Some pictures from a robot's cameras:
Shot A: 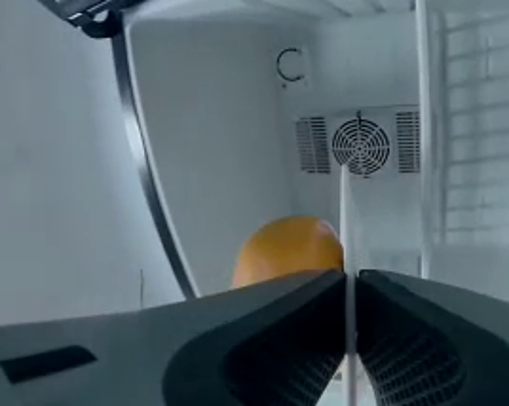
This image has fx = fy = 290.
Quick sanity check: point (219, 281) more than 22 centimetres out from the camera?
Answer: yes
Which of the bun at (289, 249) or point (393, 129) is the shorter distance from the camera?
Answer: bun at (289, 249)
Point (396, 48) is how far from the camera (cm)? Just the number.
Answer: 29.0
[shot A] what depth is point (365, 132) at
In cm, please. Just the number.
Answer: 36.0
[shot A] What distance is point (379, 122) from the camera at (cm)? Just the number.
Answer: 34.7
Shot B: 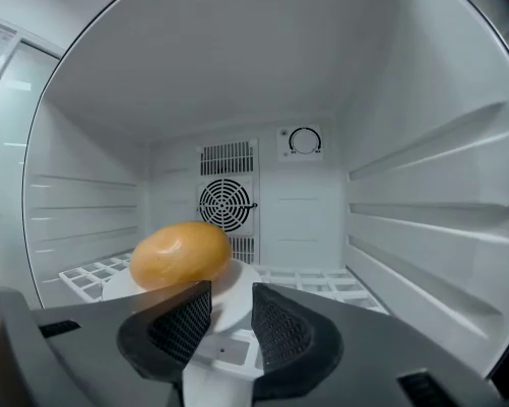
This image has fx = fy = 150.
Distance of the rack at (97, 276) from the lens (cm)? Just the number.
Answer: 12.1
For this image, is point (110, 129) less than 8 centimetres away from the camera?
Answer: no
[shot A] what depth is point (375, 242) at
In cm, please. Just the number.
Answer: 44.4
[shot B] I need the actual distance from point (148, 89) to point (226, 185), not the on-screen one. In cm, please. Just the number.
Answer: 16.6
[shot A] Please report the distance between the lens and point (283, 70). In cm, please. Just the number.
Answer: 38.2
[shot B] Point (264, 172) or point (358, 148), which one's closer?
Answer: point (358, 148)
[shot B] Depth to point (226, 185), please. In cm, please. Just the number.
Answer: 23.2
